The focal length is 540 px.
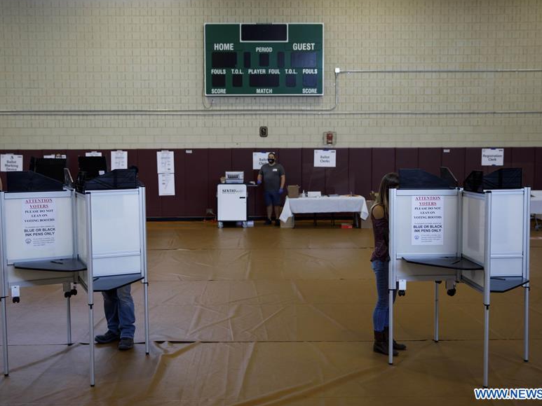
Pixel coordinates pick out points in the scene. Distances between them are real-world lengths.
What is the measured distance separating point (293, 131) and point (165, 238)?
4.74 m

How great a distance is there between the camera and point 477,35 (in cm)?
1409

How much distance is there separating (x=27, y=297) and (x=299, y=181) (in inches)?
349

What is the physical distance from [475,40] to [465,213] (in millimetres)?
11351

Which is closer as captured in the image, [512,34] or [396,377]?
[396,377]

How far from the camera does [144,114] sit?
14.1 meters

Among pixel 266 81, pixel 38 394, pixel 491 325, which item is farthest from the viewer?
pixel 266 81

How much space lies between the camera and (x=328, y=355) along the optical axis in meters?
4.57

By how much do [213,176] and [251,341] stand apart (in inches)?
384

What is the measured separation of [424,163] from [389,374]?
432 inches

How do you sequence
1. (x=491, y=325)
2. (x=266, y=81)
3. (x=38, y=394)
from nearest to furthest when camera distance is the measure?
1. (x=38, y=394)
2. (x=491, y=325)
3. (x=266, y=81)

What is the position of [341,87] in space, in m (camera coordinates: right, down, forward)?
(1.85, -3.03, 14.15)

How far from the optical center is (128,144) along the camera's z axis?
14224 mm

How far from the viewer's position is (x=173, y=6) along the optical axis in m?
13.9

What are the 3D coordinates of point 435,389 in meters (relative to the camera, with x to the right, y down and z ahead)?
(1.18, 1.34, 3.90)

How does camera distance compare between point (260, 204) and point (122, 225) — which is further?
point (260, 204)

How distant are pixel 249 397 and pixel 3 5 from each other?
44.6 feet

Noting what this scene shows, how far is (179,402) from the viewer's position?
3.70 meters

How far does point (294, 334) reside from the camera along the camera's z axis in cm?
513

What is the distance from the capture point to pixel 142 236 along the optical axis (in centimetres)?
442

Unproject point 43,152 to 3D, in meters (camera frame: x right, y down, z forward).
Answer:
(-5.92, -1.33, 14.10)

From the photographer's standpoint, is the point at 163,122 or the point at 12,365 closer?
the point at 12,365

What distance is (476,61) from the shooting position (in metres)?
14.2
